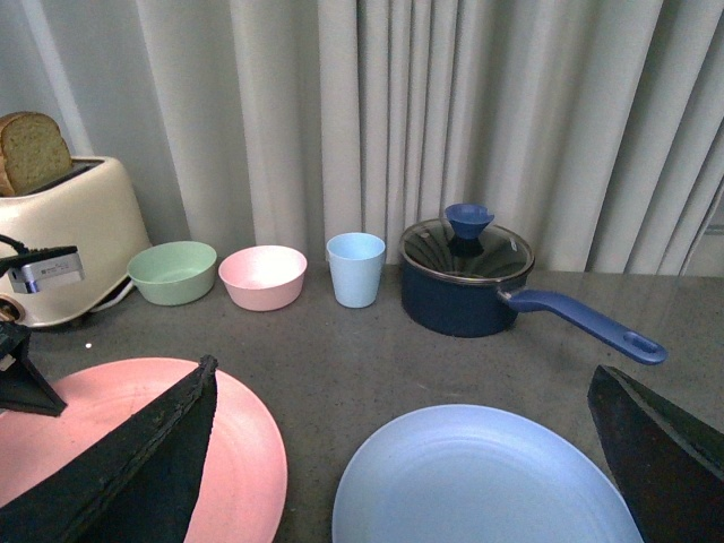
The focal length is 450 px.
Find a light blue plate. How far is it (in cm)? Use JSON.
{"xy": [460, 474], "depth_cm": 38.1}
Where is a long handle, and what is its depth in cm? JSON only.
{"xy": [612, 333], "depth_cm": 41.6}
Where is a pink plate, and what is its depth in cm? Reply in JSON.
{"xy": [240, 503], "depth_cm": 35.0}
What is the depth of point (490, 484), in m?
0.374
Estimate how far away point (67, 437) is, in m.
0.391
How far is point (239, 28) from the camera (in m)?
0.540
